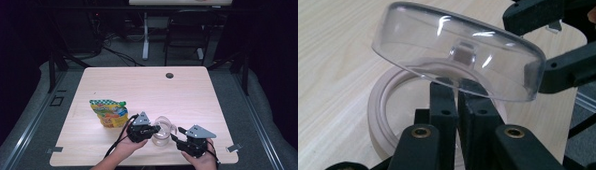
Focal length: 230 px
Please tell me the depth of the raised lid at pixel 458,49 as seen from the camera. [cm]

8.4

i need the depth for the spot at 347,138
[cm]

20.4

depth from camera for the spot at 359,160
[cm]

19.3

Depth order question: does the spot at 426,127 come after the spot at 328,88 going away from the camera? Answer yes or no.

No.

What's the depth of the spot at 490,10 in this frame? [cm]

38.3

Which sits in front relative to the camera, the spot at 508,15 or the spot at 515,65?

spot at 515,65

